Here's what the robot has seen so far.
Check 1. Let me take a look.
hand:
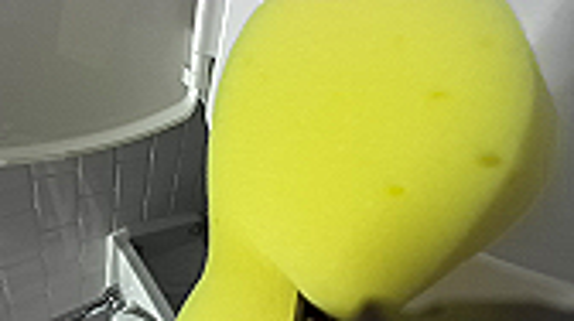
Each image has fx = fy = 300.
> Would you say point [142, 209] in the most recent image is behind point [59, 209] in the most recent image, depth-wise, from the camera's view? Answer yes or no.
Yes
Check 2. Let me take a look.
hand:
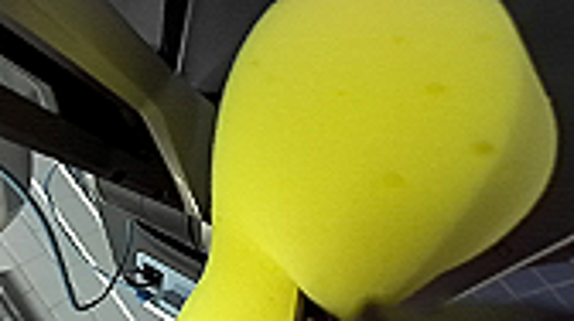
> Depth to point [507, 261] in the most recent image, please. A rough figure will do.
It's about 244 mm away.
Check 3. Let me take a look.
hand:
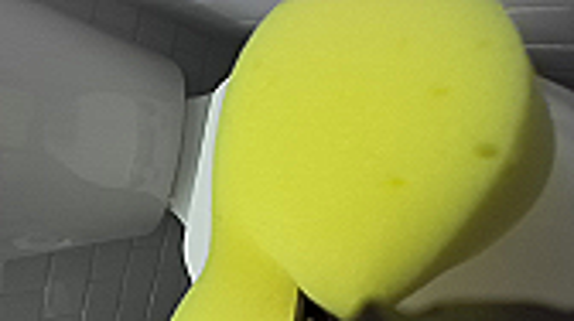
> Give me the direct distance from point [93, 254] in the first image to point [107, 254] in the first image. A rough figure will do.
39 mm or so.
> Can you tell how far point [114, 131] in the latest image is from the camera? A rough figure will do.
449 mm from the camera.
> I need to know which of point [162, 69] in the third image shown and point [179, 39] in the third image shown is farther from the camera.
Point [179, 39] in the third image shown, I'd say.
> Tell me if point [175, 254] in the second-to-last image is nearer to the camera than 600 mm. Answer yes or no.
Yes
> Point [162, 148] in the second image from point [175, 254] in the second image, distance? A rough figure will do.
Just about 224 mm.
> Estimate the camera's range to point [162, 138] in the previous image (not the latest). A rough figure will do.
Estimated at 181 mm.
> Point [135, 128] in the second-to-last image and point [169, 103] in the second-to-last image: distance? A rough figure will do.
It comes to 25 mm.
